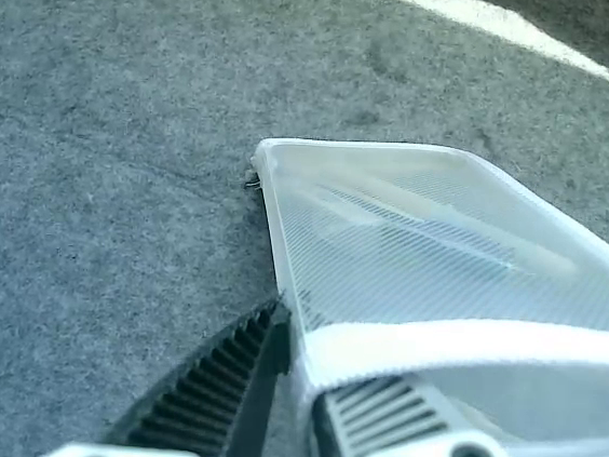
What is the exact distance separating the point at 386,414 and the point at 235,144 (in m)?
0.231

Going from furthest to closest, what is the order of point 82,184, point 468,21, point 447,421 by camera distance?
point 468,21
point 82,184
point 447,421

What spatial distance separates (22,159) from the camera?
0.284 meters

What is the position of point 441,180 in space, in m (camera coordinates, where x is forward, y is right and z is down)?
(0.274, 0.077, -0.027)

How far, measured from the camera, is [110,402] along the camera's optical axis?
0.242 metres

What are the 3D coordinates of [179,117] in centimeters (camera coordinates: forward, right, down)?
(29.9, -7.6, -6.7)

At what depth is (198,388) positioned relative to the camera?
9.6 cm

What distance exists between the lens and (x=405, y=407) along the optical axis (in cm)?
8.9

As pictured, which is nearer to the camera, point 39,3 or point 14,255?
point 14,255

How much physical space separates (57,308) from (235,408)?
7.88 inches

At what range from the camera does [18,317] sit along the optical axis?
255mm

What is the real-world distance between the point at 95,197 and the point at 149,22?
0.124 meters

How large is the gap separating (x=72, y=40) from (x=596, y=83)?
34.1 cm

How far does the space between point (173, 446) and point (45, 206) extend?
233 mm

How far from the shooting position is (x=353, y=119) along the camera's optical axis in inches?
12.03

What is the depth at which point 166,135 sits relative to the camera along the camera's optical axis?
0.295 meters

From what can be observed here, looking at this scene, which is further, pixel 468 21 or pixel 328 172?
pixel 468 21

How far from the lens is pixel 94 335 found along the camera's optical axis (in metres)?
0.254

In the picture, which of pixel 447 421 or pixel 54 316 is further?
pixel 54 316

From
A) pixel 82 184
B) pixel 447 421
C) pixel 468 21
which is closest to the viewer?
pixel 447 421

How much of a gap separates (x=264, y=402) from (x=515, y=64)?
0.992 feet

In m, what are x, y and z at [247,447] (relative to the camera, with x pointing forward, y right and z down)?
(0.096, -0.011, 0.043)

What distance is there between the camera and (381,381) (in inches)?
3.83
